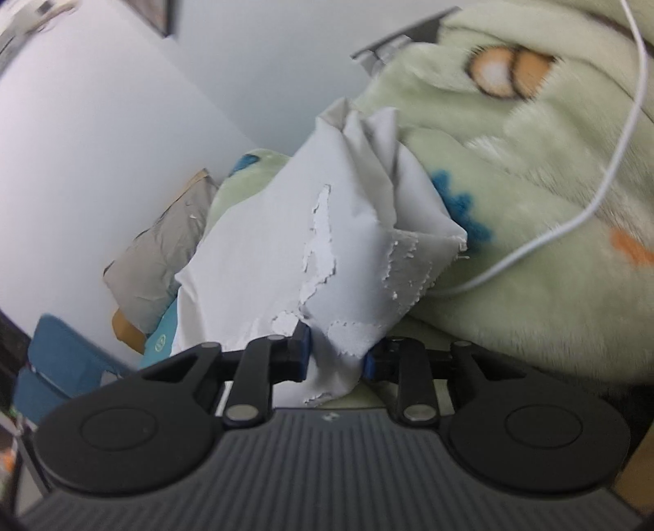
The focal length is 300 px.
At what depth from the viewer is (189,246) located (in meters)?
1.06

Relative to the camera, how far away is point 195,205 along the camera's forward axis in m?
1.08

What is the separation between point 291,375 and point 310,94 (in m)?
0.74

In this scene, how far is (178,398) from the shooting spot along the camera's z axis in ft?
0.18

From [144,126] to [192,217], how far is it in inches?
20.07

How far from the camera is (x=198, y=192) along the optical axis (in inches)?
43.51

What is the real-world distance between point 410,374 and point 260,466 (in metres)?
0.05

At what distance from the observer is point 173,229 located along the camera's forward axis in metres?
1.06

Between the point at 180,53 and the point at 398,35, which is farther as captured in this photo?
the point at 180,53

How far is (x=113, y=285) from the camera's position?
1.03 metres

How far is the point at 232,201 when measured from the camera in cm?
36.7

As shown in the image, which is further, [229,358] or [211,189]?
[211,189]

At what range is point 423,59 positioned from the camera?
0.651 feet

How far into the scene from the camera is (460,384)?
72mm

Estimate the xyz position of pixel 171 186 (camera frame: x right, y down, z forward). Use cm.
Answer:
(-70.3, -28.9, 117.9)

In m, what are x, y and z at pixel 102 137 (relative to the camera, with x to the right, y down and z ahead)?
(-1.002, -0.502, 0.975)

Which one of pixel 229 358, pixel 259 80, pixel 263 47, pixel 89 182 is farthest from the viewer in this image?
pixel 89 182

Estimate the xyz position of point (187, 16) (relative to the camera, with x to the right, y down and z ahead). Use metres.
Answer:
(-0.433, -0.706, 0.626)

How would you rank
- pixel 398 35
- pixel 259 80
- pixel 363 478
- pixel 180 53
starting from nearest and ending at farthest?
pixel 363 478
pixel 398 35
pixel 259 80
pixel 180 53

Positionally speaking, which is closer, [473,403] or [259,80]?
[473,403]

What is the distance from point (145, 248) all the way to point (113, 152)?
47.1cm

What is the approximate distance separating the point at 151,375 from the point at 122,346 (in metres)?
1.57
